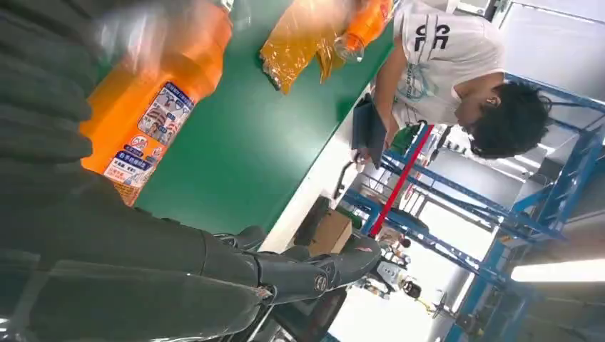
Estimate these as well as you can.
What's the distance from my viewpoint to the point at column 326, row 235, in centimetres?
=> 108.9 centimetres.
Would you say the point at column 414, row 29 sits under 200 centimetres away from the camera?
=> Yes.
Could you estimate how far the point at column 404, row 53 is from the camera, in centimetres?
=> 90.9 centimetres.
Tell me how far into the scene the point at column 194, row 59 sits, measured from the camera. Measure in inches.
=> 11.0 inches.
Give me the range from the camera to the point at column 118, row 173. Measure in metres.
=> 0.277 metres.
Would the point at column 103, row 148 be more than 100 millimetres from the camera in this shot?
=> Yes.
